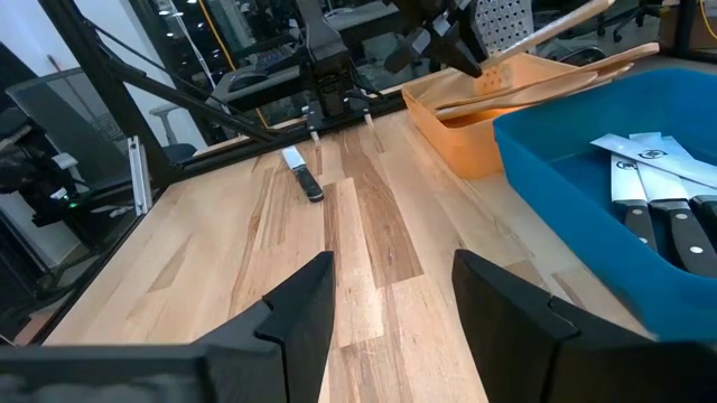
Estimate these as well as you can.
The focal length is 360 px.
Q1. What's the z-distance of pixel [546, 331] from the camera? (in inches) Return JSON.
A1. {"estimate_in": 2.4}

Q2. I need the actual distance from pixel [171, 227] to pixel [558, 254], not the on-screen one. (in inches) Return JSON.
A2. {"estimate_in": 20.2}

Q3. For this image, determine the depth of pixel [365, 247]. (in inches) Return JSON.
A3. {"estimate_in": 14.5}

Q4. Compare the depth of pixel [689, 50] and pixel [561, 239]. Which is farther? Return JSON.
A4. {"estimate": "pixel [689, 50]"}

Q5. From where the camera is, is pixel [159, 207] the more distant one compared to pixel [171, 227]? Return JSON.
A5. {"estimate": true}

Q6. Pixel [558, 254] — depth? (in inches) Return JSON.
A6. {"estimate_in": 11.4}

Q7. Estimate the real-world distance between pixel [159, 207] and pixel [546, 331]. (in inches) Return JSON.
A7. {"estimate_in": 27.2}

